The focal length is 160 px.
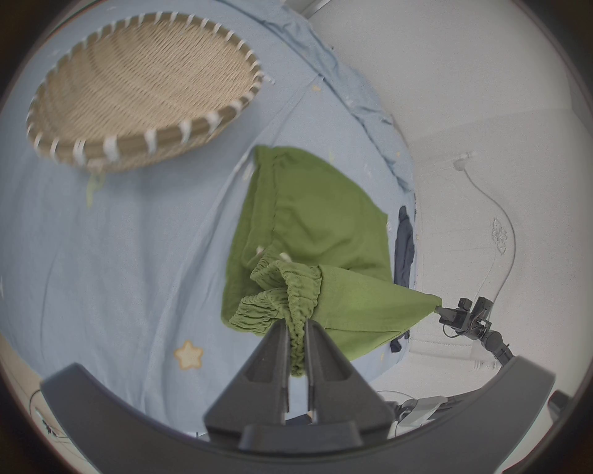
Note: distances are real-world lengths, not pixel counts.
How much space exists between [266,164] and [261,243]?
0.362 ft

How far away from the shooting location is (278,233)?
0.207 m

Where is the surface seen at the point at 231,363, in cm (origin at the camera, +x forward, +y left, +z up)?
(16.3, 8.3, -16.1)

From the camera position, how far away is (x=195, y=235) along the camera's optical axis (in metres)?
0.159

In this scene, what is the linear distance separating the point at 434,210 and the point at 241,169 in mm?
1258

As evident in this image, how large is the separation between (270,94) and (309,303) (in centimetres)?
35.9

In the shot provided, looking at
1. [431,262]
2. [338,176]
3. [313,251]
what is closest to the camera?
[313,251]

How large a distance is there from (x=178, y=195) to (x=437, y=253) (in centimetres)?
120.7

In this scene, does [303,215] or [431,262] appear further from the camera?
[431,262]

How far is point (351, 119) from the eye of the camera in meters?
0.477

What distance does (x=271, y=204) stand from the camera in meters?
0.208

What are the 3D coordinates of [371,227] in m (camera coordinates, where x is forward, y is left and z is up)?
(0.405, -0.201, 0.025)

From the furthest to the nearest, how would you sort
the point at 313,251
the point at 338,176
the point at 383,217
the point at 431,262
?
1. the point at 431,262
2. the point at 383,217
3. the point at 338,176
4. the point at 313,251

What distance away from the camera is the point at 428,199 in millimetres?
962

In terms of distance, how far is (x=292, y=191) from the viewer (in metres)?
0.239

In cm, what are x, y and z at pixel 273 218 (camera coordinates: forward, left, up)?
(20.7, 2.9, 2.4)

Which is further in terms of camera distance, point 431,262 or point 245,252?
point 431,262

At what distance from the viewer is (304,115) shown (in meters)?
0.303

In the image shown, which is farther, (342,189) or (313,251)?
(342,189)

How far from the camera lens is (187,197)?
0.511 feet

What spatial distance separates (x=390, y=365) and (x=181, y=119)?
99.4 centimetres

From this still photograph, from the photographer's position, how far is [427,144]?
116.7 centimetres

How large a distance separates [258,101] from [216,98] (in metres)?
0.090
